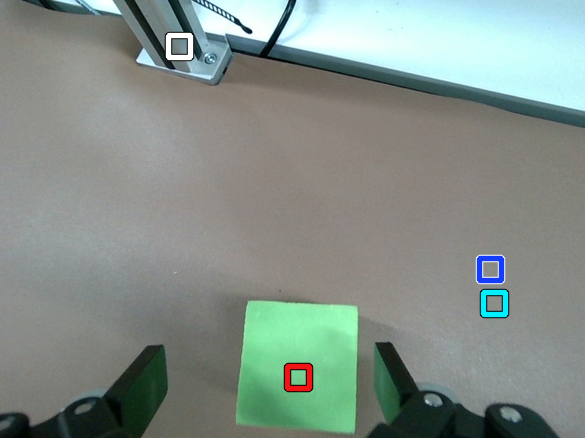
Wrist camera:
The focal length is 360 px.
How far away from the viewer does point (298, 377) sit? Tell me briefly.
It's about 0.169 m away.
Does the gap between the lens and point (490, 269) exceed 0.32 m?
no
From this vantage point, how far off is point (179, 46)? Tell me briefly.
0.286 m or so.
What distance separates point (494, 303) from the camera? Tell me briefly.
I'd estimate 0.233 m.
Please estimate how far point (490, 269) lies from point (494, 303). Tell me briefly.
My estimate is 0.023 m.
